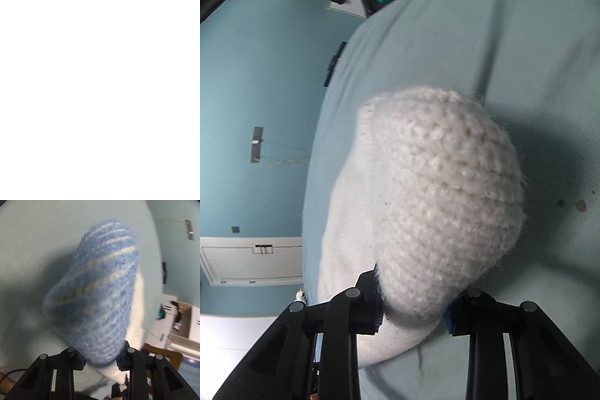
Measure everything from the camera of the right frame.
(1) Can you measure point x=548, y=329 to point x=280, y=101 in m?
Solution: Approx. 1.68 m
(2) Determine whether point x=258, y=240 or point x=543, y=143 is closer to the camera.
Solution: Point x=543, y=143
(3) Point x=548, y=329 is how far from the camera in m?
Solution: Approx. 0.05 m
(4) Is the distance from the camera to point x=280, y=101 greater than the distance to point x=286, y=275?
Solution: No
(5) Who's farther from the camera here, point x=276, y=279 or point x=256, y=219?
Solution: Point x=276, y=279
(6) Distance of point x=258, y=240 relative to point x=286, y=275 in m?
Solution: Approx. 0.65 m
